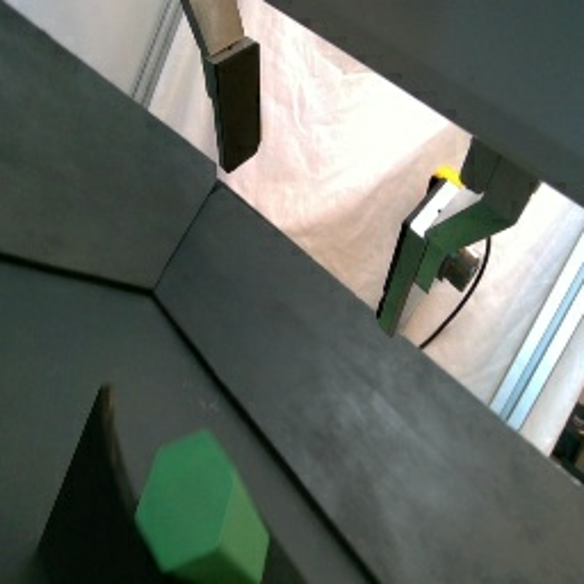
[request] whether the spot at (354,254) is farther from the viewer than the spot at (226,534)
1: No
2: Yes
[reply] 2
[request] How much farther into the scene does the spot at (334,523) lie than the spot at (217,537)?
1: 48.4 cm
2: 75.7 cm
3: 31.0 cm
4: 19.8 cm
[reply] 4
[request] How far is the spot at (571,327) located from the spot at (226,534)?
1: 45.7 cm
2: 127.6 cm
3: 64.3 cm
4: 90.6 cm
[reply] 1
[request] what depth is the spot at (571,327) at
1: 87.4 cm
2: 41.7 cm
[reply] 2
